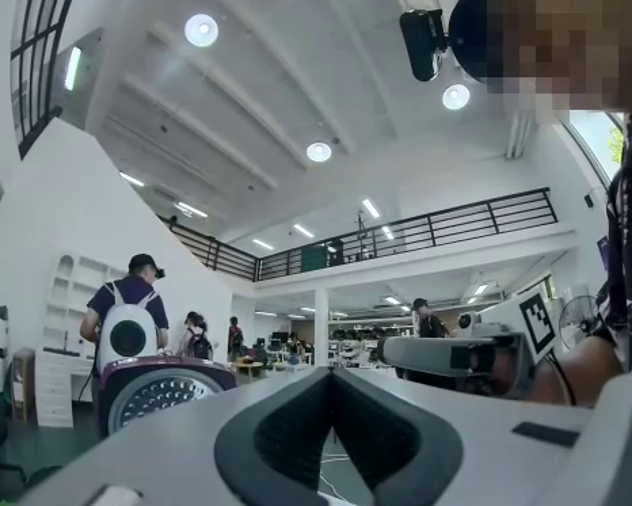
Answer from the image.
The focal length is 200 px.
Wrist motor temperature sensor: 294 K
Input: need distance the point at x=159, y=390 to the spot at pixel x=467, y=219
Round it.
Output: 5.0 m
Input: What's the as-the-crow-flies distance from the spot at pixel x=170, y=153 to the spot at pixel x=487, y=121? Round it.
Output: 9.1 m
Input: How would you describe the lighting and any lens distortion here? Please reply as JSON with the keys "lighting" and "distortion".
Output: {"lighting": "bright ceiling lights with some daylight from a window", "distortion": "wide-angle fisheye look"}
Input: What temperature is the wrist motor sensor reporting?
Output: 294 K
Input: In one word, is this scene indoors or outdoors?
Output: Indoors
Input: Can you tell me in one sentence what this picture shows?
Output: A wide-angle view past a dark gripper shows a large white two-level workspace with several people, some wearing caps and backpacks, and cluttered tables in the background.
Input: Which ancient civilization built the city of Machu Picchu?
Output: The Inca civilization built Machu Picchu in the 15th century.
